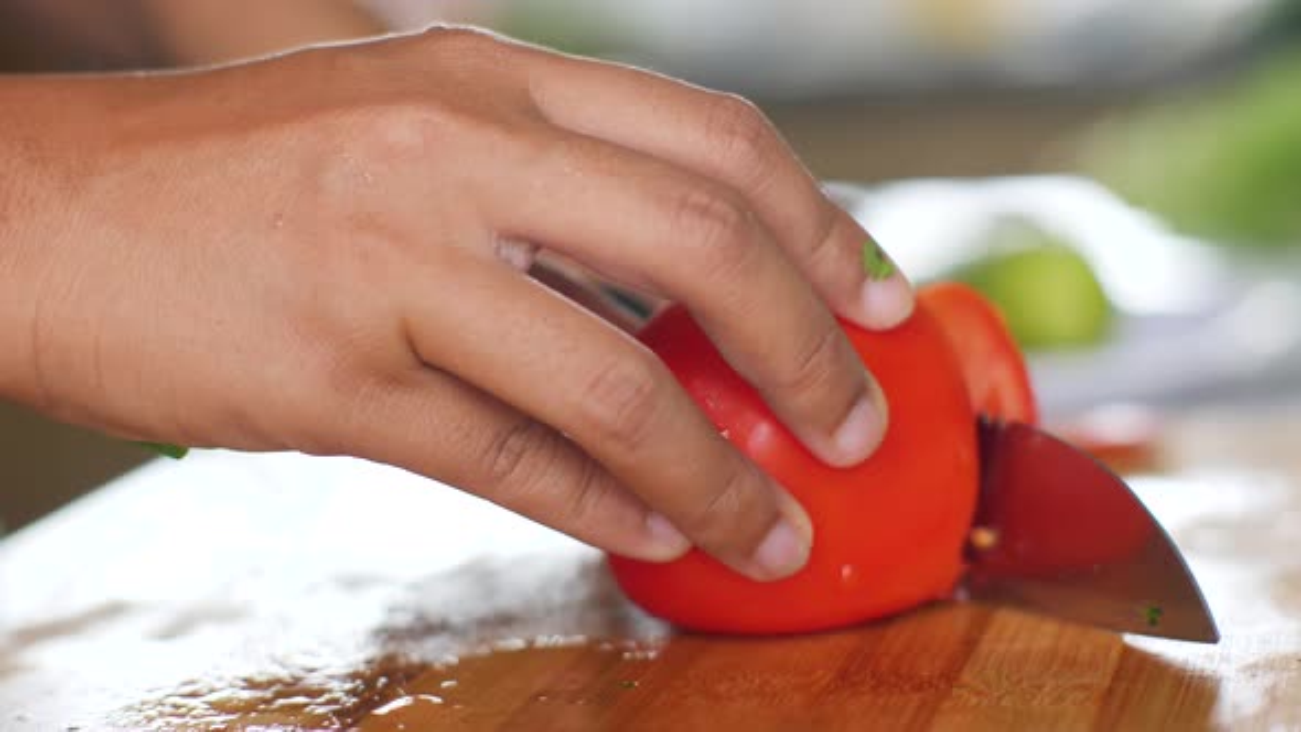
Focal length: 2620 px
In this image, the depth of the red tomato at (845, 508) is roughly forty-seven centimetres.
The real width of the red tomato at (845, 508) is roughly eight centimetres.
